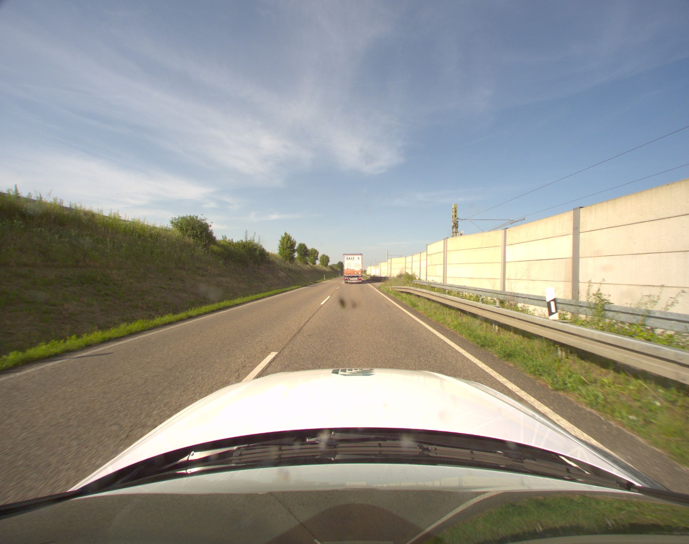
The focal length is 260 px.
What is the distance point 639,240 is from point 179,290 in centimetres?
1936

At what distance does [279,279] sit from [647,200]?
2988 centimetres

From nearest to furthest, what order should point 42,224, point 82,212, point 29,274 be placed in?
point 29,274
point 42,224
point 82,212

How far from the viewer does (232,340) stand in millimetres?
5884

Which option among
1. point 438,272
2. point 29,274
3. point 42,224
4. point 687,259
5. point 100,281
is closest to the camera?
point 687,259

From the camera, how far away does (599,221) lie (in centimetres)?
971

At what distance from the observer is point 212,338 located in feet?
19.9

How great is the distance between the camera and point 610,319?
488 centimetres

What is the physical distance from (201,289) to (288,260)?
37.8 m

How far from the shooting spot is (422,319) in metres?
8.20

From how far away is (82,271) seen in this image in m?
10.3

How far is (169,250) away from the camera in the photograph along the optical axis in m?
17.5

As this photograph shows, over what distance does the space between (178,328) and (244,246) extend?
2287 centimetres

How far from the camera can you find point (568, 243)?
36.4 feet

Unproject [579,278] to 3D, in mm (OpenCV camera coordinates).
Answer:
(9382, 321, 10497)

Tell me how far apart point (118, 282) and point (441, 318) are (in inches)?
516

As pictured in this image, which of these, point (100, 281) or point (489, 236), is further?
point (489, 236)

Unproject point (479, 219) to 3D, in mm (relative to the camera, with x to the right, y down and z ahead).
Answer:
(11606, -4477, 22929)

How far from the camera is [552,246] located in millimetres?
11998

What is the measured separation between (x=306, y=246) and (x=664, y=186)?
66.5 meters

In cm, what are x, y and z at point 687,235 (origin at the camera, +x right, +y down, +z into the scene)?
(934, -97, 713)

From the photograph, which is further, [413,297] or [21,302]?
[413,297]

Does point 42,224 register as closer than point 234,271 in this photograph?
Yes
